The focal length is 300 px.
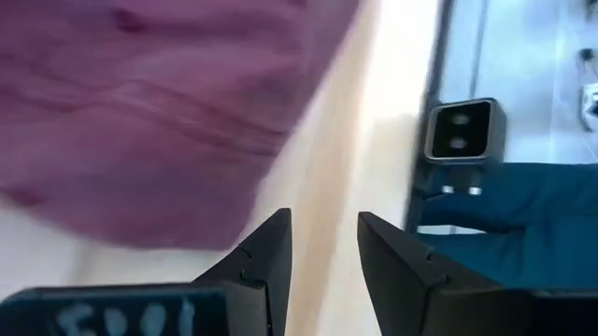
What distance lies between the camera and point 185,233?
0.127 metres

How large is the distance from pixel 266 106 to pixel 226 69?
2.6 centimetres

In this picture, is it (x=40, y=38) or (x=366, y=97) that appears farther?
(x=366, y=97)

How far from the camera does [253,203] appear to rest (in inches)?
5.75

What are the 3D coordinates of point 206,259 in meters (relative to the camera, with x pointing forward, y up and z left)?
(0.132, -0.038, 0.042)

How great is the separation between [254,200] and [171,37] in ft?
0.260

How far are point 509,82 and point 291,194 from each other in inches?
110.99

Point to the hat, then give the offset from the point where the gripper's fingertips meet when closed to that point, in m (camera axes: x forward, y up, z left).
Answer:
(160, 103), offset (0.012, 0.047, 0.067)

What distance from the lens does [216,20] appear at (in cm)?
13.6

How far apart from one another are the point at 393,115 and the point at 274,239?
0.533ft

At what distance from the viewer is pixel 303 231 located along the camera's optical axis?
6.46 inches

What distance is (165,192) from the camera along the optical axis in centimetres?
12.2

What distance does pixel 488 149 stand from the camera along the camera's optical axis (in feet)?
0.642

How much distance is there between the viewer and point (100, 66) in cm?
10.9

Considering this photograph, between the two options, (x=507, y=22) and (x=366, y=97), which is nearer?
(x=366, y=97)

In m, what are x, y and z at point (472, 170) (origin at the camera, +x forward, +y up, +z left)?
(0.201, 0.001, -0.114)

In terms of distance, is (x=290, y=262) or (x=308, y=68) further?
(x=308, y=68)

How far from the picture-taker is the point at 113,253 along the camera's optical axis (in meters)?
0.111
